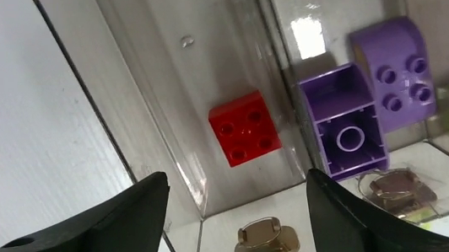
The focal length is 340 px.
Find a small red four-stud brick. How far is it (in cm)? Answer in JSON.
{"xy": [245, 128], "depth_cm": 18.3}
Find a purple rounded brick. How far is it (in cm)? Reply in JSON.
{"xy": [395, 73], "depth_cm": 17.2}
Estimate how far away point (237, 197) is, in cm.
21.9
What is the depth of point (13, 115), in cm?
19.1
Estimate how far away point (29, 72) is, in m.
0.184
